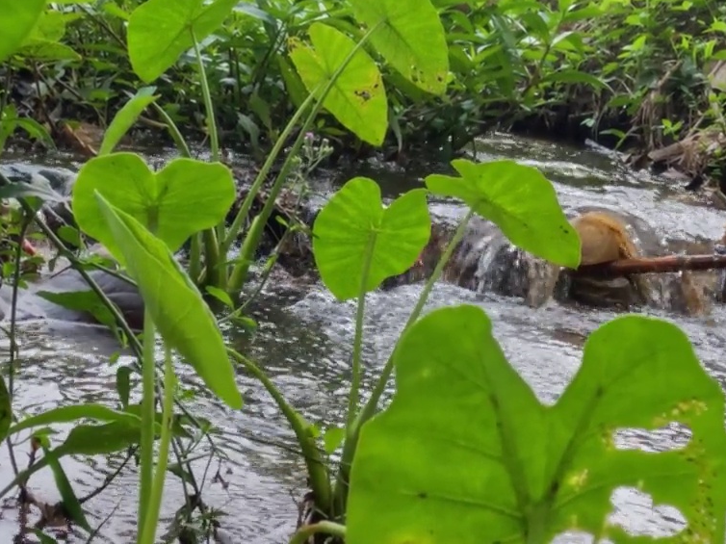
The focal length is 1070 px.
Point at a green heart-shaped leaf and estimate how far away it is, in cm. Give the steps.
Position in the image: (172, 301)
Edges: (98, 193), (239, 407)
Apparent size = sqrt((239 - 98)**2 + (407 - 193)**2) = 256 px
Actual size ~ 19.8 cm
Depth = focal length * actual size / apparent size = 1070 * 19.8 / 256 = 82.8 cm
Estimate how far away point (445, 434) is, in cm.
83.4
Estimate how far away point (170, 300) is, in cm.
81.7
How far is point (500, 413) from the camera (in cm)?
83.3
